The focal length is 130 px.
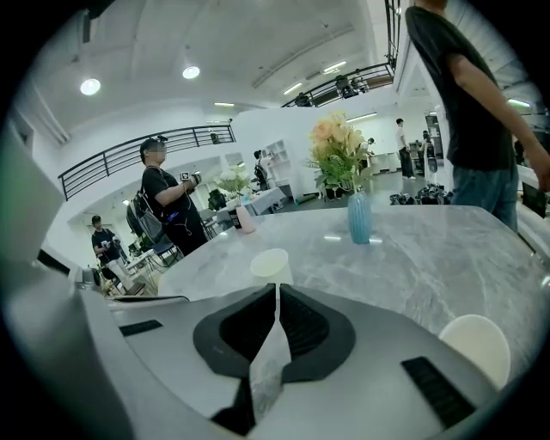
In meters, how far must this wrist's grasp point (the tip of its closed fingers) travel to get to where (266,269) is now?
0.098

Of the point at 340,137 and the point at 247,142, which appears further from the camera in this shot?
the point at 247,142

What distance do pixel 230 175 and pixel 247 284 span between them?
1.437 ft

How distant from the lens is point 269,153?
3.682 m

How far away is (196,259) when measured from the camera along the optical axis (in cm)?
49.8

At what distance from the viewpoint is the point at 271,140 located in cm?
353.0

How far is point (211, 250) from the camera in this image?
1.738 ft

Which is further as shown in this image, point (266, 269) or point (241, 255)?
point (241, 255)

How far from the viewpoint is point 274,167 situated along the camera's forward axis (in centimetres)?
380.0

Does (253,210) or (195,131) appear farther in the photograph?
(195,131)

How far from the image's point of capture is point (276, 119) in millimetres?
3201

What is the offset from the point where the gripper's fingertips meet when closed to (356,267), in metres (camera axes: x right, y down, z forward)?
(0.160, 0.037, 0.118)

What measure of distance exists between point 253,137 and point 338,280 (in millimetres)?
4656

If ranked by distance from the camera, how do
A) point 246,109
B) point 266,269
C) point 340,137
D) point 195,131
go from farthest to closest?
1. point 246,109
2. point 195,131
3. point 340,137
4. point 266,269

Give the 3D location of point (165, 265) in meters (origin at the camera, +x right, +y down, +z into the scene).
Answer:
(-2.658, 1.020, 2.405)

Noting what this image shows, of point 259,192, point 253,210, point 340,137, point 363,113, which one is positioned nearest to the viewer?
point 340,137

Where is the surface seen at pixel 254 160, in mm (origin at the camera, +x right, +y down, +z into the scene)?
(-784, -2069, 4071)

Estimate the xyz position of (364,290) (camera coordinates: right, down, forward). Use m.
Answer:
(0.142, 0.112, 0.175)

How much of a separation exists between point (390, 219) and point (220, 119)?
5.992 meters

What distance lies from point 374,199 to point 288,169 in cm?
239.8

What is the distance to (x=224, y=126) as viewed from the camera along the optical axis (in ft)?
13.372

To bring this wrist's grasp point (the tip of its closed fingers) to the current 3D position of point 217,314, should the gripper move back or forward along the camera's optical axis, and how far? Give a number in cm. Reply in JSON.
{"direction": "back", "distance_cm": 4.7}

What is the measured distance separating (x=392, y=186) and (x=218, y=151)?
5328mm

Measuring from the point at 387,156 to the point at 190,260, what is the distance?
5.644m

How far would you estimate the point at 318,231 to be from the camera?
400 millimetres

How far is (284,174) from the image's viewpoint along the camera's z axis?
147.05 inches

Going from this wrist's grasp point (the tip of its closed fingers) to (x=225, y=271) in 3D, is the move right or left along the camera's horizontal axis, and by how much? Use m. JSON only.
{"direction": "left", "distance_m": 0.149}
